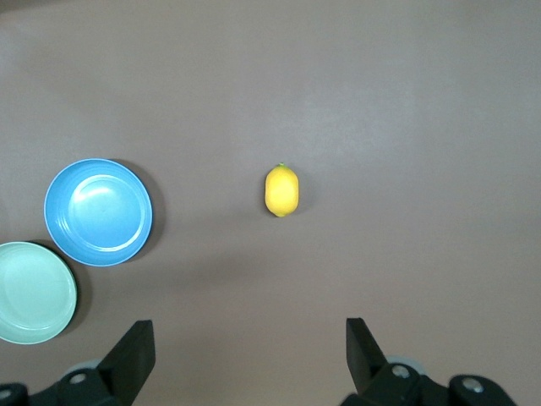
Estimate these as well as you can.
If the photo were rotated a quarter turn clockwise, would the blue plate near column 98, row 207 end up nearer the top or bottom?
top
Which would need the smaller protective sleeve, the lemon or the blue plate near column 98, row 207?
the lemon
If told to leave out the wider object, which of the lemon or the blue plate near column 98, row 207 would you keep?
the lemon
